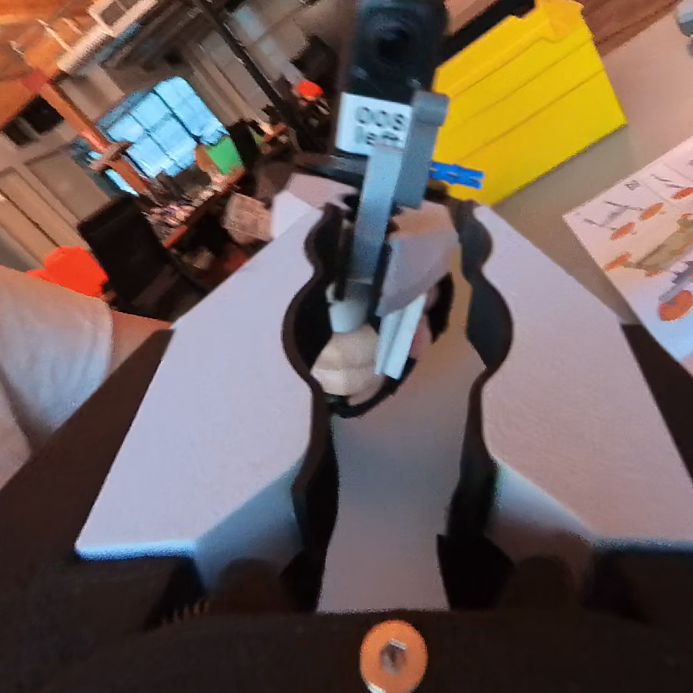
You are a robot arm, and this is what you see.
Relative to the camera, the spot at pixel column 631, row 415 sits at a depth of 0.08 m.
The picture puts the spot at pixel column 195, row 405 at a depth of 0.08 m.
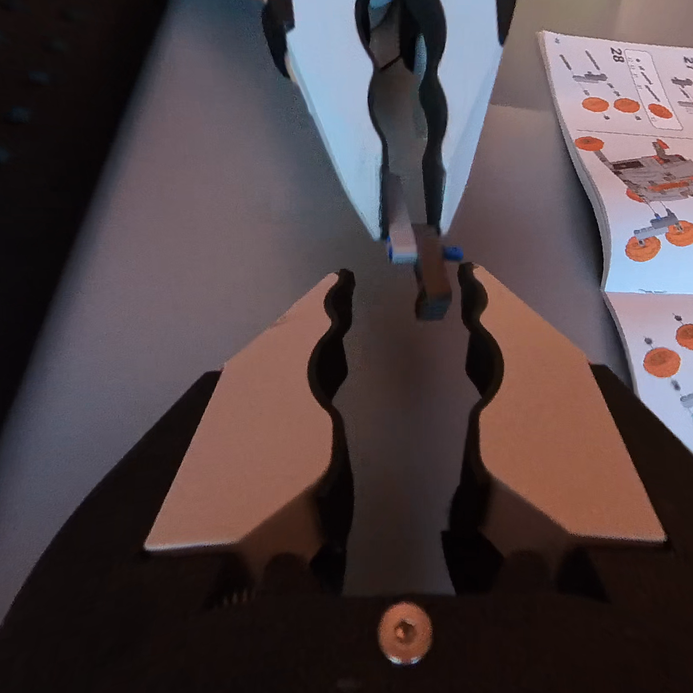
Relative to the camera, the spot at pixel column 505, row 244 sits at a depth of 0.20 m.
The picture puts the spot at pixel column 61, row 435 at a depth of 0.17 m.
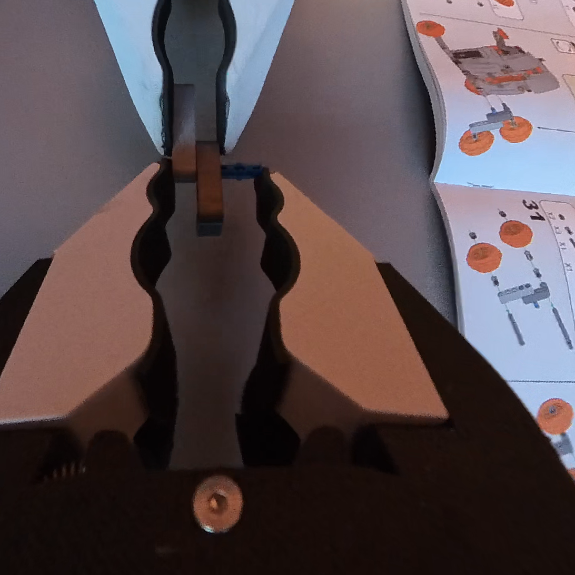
Relative to the camera, the spot at pixel column 156, row 72 sits at a depth of 0.11 m.
The picture puts the spot at pixel column 313, row 451 at a depth of 0.06 m.
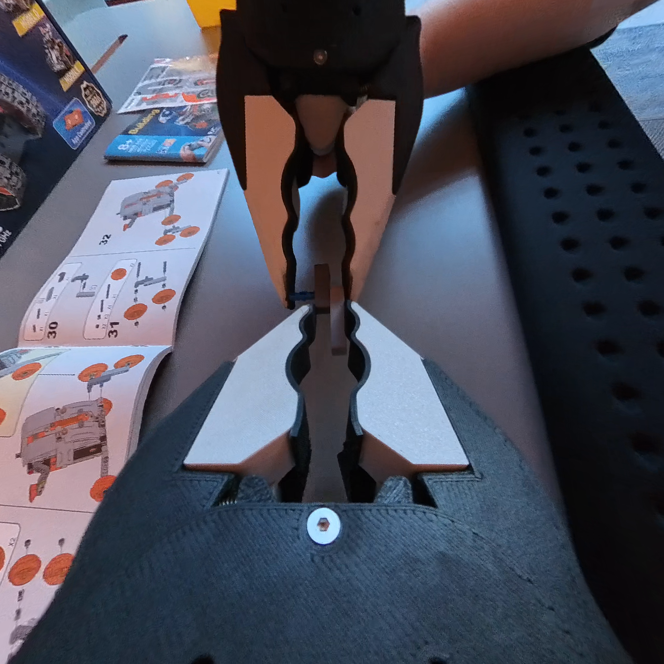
Relative to the camera, the spot at pixel column 375, row 467 sits at a depth of 0.07 m.
The picture puts the spot at pixel column 518, row 473 at a depth of 0.06 m.
